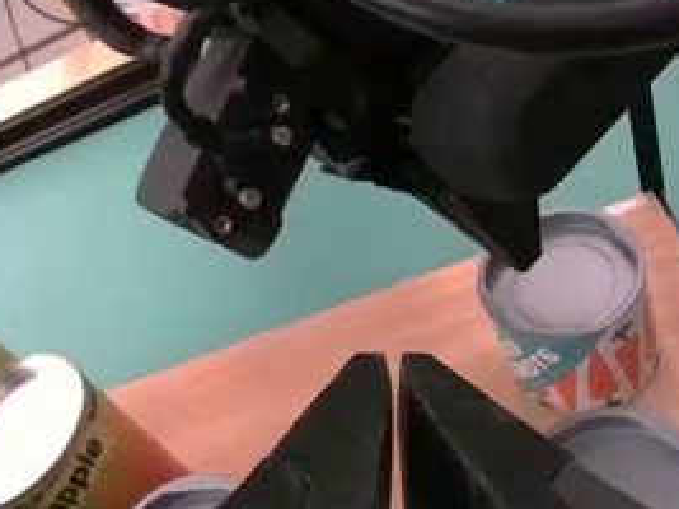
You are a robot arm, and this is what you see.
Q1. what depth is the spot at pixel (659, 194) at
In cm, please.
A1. I'd say 39.8 cm.

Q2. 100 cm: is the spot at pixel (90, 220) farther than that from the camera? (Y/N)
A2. N.

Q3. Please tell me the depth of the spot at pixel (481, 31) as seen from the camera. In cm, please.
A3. Its depth is about 13.0 cm.

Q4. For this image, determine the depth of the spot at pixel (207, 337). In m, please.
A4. I'd estimate 0.512 m.

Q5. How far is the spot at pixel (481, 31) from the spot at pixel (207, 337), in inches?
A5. They're about 15.9 in apart.

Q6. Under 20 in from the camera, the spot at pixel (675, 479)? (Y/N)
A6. Y.

